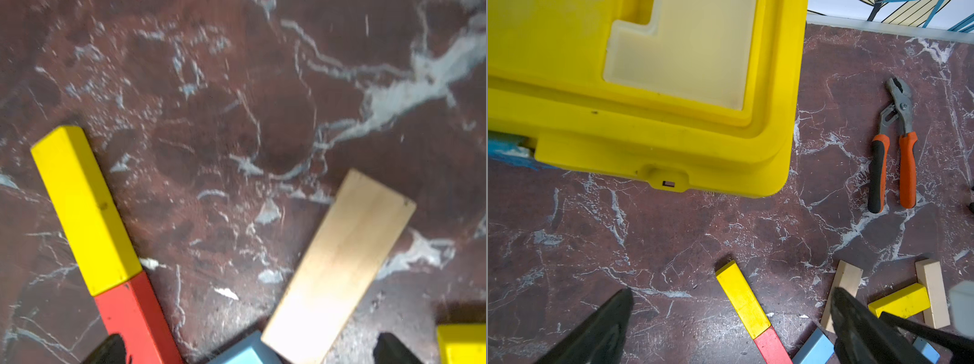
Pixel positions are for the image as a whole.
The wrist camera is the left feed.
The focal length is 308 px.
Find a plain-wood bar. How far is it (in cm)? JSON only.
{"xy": [339, 269], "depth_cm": 13.7}
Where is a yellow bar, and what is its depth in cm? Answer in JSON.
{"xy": [84, 208], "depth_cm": 17.6}
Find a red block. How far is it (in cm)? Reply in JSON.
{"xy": [139, 335], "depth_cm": 17.2}
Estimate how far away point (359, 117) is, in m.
0.143
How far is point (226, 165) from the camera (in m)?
0.165
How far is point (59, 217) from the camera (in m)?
0.202
